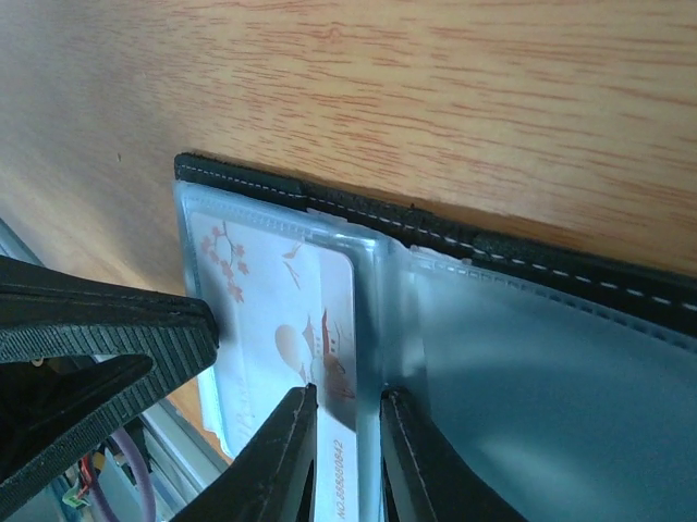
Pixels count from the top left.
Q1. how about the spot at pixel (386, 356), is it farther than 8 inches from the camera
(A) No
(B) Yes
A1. A

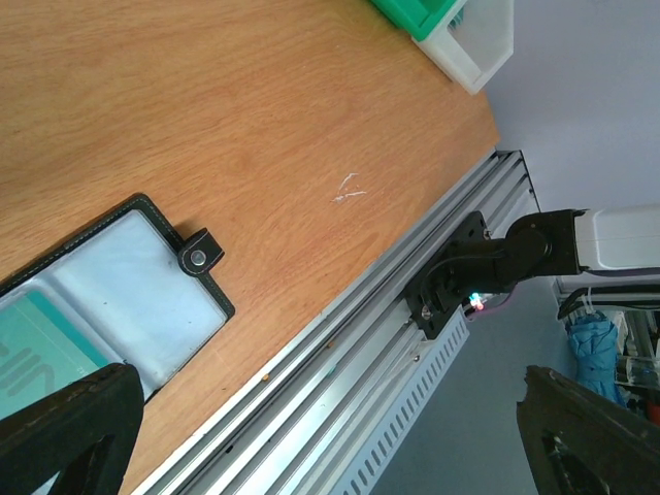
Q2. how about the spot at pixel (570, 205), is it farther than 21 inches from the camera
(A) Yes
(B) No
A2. A

